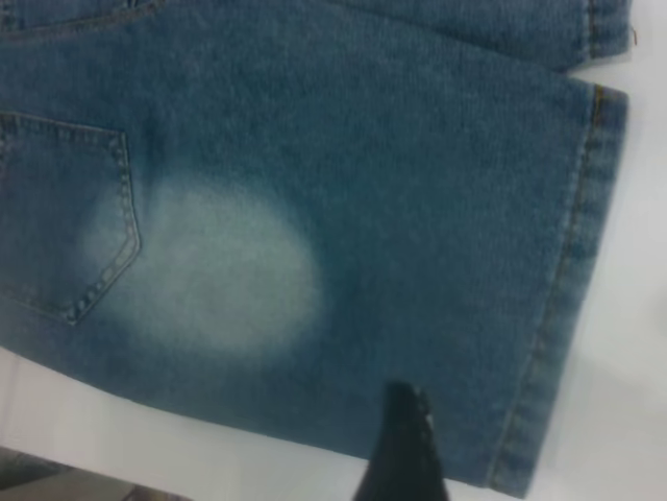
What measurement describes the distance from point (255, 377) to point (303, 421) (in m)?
0.036

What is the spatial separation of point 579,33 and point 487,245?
4.16 inches

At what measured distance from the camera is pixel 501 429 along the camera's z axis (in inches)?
11.61

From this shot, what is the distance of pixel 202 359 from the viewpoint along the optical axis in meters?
0.360

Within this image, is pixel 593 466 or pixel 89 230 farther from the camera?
pixel 89 230

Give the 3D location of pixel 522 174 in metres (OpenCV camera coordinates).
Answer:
(0.093, -0.039, 0.303)

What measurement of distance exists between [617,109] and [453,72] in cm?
7.7

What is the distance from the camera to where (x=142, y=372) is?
374mm

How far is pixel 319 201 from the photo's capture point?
0.339m

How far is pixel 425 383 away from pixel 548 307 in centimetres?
6.8

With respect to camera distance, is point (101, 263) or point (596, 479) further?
point (101, 263)

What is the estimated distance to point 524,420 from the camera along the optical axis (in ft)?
0.962

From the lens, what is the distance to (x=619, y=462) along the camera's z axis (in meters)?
0.277

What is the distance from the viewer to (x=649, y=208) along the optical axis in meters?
0.280

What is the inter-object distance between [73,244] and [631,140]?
1.037 feet

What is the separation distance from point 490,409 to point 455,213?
0.310ft

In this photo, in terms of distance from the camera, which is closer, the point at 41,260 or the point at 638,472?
the point at 638,472

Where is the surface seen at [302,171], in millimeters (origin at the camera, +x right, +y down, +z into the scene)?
(-14, -46, 344)

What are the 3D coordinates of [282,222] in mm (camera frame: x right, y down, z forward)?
(-25, -18, 346)

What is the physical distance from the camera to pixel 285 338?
0.340 metres

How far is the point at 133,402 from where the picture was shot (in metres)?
0.378
